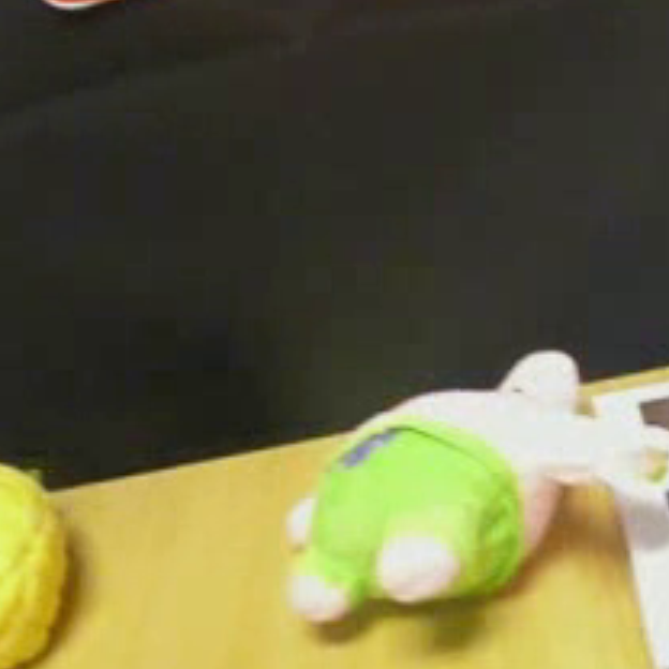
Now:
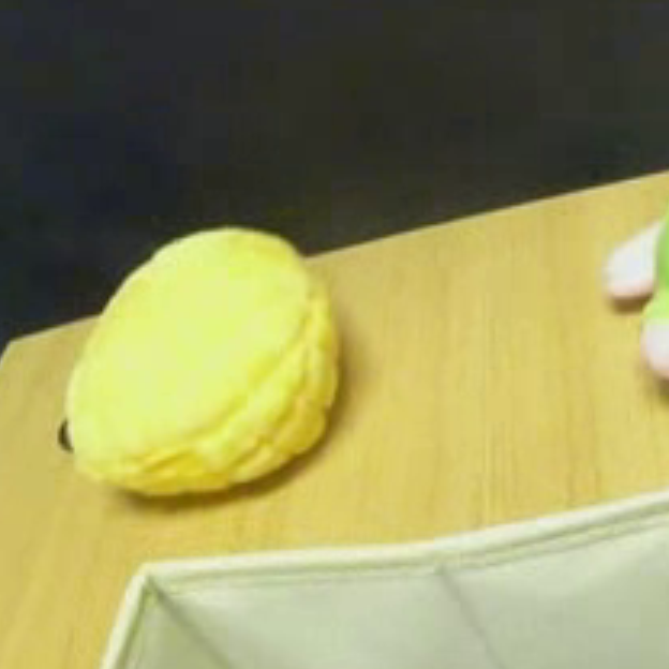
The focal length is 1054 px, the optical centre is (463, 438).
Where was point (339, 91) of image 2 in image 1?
[108, 330]
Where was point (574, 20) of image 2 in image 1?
[312, 274]
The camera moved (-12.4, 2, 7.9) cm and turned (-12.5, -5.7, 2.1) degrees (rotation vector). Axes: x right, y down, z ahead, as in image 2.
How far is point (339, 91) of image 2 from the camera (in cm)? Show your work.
Match in image 1: (108, 330)
Lens distortion: too large to triangulate
Depth by eye ~ 73.0 cm
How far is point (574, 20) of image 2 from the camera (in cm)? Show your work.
Match in image 1: (312, 274)
Lens distortion: too large to triangulate
Depth by eye ~ 67.8 cm
